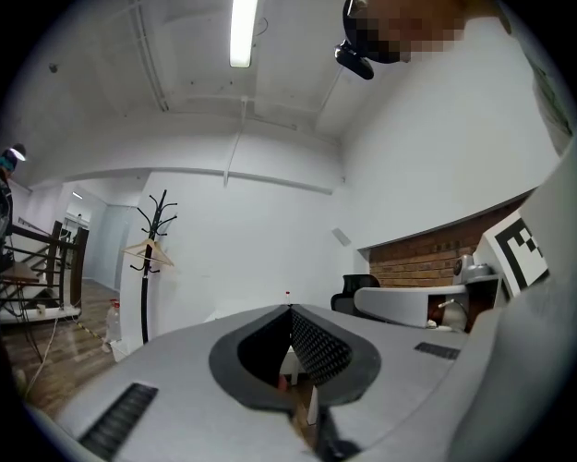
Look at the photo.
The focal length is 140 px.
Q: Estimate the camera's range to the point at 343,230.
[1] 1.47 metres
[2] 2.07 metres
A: 1
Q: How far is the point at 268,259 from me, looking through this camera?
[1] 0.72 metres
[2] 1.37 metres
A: 2
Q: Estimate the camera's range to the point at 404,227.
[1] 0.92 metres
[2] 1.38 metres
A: 1
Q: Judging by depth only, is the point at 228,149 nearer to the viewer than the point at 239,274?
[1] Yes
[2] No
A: 2
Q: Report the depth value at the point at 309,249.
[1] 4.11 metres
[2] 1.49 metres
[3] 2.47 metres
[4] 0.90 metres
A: 2
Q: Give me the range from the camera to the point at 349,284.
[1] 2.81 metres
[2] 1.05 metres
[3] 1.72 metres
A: 2
